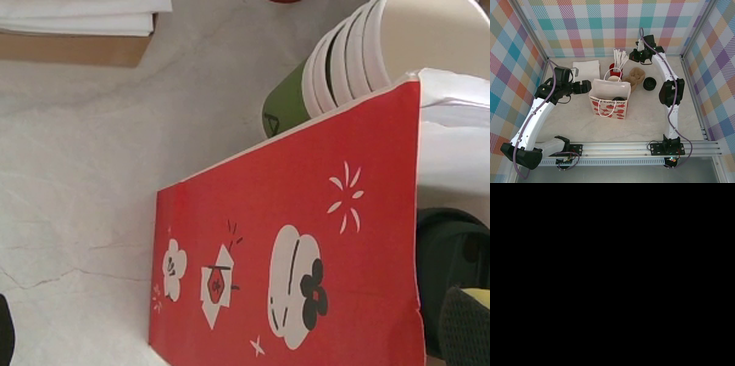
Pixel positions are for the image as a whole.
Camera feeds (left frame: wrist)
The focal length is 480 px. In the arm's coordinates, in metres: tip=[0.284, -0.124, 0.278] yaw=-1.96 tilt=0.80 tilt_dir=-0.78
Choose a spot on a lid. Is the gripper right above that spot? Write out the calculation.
Lid: at (467, 262)
Where the gripper would land: (85, 282)
Error right in the picture ≈ 0.202 m
Error up in the picture ≈ 0.010 m
Picture right, in the arm's axes = (cos(yaw), sin(yaw)) = (cos(-1.96), sin(-1.96)) = (-0.379, -0.925)
Picture up, in the arm's axes = (-sin(yaw), cos(yaw)) = (0.925, -0.379)
Move = error right × picture right + error up × picture up = 0.202 × (-0.379, -0.925) + 0.010 × (0.925, -0.379) = (-0.067, -0.191) m
Target = tip + move = (0.284, -0.124) + (-0.067, -0.191) = (0.217, -0.315) m
Distance to move = √((-0.067)² + (-0.191)²) = 0.202 m
Lined up (within 0.02 m)? 0.202 ≥ 0.02, so no
